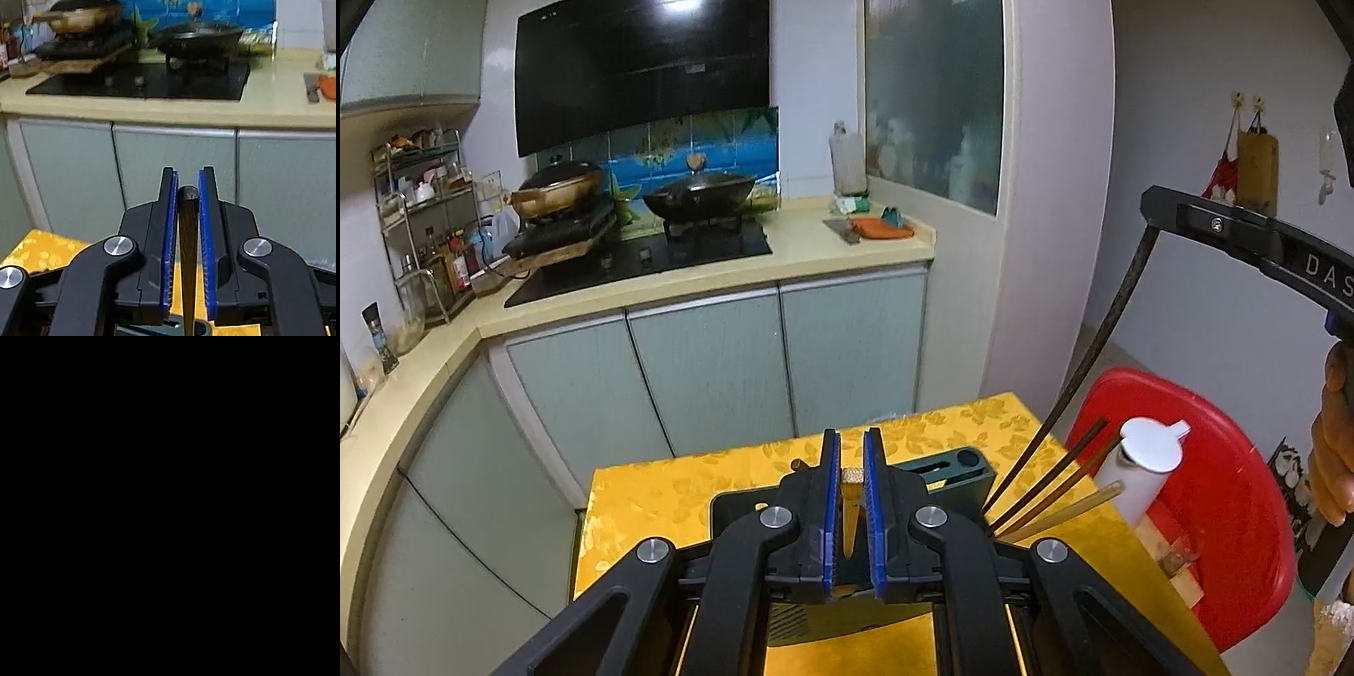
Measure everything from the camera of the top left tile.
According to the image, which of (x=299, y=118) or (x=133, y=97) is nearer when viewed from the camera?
(x=299, y=118)

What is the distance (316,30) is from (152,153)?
31.74 inches

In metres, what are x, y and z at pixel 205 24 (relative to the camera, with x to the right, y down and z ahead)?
(0.115, -0.438, 1.014)

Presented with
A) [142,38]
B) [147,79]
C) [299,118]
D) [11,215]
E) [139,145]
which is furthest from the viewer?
[142,38]

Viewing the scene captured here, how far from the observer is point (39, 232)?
2.245 ft

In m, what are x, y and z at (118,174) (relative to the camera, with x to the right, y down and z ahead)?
(-0.157, 0.022, 1.102)

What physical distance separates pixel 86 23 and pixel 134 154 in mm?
474

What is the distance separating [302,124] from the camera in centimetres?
84.5

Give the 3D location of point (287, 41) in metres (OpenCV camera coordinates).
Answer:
(0.470, -0.485, 1.258)

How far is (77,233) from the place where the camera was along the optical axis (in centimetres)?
132.6

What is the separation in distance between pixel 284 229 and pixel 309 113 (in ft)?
1.263

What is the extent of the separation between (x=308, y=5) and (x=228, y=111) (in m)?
0.653

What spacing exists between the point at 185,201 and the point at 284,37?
52.22 inches

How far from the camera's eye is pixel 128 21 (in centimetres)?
137.0

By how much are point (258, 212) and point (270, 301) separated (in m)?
1.000

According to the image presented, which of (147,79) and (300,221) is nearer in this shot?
(300,221)

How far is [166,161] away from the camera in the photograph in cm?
102.1

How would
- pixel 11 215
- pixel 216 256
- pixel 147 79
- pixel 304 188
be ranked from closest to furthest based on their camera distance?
pixel 216 256 < pixel 304 188 < pixel 147 79 < pixel 11 215

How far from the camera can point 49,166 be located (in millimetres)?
1182

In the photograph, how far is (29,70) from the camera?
1331mm

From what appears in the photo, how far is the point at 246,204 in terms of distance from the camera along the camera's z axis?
102.3 cm

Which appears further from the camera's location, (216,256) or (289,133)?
(289,133)

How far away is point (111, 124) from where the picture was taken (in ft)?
3.322
